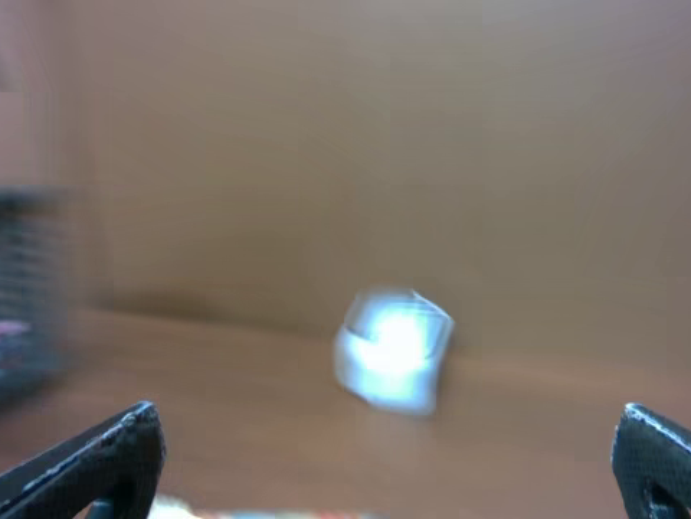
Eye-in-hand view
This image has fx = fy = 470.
- What's the length of the vector from the spot at (379, 387) to the spot at (461, 253) in centimetres? Answer in JSON.
- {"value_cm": 22.4}
- Please tell me the depth of the spot at (75, 56) as seen from the camera. In centimetres, please. Answer in JSON.
- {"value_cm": 95.9}
- Depth check: which is nearer the camera, the spot at (461, 253) or the spot at (586, 483)? Answer in JSON.
- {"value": "spot at (586, 483)"}
- From this vantage point, how far off is the spot at (520, 88) in centimetres? Answer in JSON.
- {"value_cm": 56.6}
